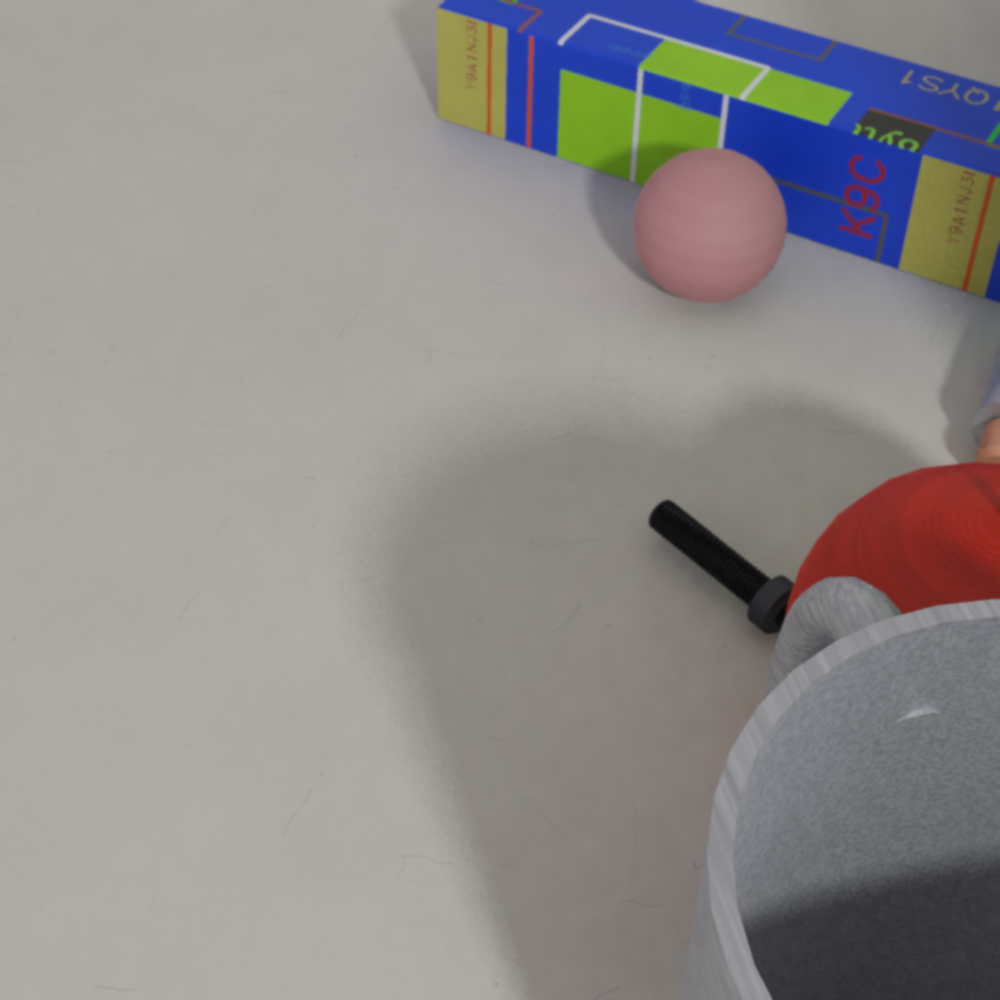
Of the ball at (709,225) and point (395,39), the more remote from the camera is point (395,39).
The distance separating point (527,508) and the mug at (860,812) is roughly sixteen centimetres.
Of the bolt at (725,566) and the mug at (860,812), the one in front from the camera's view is the mug.
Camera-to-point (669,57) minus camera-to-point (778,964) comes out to twenty centimetres.
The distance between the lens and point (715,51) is forty-eight centimetres.
